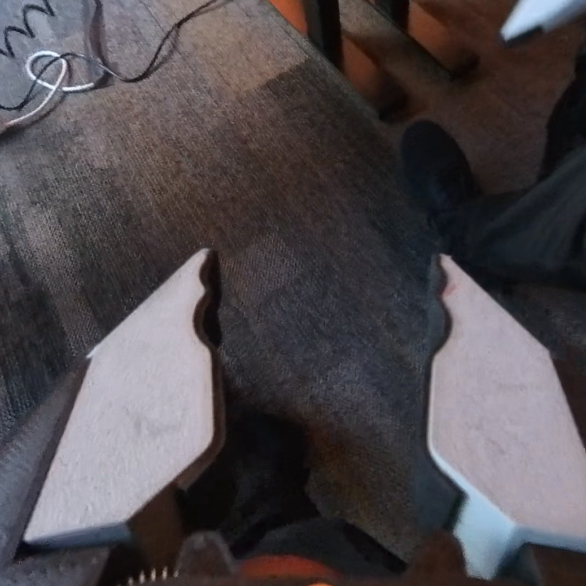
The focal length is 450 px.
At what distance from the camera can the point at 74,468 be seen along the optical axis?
0.237ft

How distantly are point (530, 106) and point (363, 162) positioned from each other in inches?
14.46

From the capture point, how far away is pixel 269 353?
2.641 ft

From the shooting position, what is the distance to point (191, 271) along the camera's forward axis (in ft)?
0.40

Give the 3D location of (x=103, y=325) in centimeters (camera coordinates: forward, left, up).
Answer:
(89.3, 35.4, -6.3)

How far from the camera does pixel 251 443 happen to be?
651 mm

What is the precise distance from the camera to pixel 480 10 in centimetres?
105.9

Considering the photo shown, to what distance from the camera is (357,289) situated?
0.82 metres

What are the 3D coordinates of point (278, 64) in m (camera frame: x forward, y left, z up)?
(1.107, 0.029, 0.550)

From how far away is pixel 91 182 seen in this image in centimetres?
105.5

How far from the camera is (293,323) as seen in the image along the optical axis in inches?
32.31

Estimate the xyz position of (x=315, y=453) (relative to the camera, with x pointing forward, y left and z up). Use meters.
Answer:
(0.719, -0.039, -0.255)

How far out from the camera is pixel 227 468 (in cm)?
7.7
